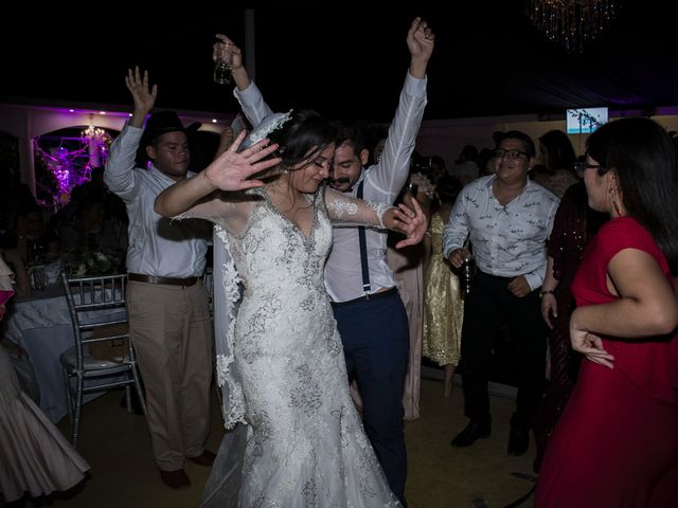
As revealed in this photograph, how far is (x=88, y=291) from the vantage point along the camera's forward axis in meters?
4.50

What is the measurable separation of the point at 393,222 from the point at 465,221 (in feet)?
5.13

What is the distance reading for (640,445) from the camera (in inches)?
66.4

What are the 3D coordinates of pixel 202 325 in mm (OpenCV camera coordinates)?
(-759, 399, 3424)

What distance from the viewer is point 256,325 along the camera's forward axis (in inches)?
84.4

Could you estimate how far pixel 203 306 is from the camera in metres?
3.46

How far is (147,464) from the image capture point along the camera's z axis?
11.7 feet

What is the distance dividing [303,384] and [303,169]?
0.77 metres

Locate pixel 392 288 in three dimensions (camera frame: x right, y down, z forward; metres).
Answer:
(0.23, 0.15, 2.70)

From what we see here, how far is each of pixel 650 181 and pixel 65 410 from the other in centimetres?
394

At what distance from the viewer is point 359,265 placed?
2.64m

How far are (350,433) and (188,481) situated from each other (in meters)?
1.35

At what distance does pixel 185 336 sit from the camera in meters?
3.35

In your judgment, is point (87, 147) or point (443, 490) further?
point (87, 147)

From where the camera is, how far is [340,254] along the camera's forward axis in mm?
2680

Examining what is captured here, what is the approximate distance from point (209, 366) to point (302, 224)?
154 centimetres

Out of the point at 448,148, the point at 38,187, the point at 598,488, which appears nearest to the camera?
the point at 598,488

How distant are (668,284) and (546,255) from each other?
2.09 m

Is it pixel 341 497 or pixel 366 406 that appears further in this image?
pixel 366 406

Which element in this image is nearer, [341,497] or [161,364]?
[341,497]

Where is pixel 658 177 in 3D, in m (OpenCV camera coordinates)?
(0.88, -0.21, 1.69)

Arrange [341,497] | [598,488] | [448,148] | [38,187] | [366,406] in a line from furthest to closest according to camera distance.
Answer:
[448,148]
[38,187]
[366,406]
[341,497]
[598,488]

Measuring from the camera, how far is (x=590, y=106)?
1390 cm
